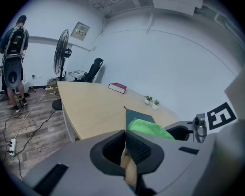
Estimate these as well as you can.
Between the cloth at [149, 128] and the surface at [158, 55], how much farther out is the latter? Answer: 70.9 centimetres
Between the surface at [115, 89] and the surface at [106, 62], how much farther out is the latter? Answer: 83.4 centimetres
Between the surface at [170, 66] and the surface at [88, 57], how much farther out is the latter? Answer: 95.6 centimetres
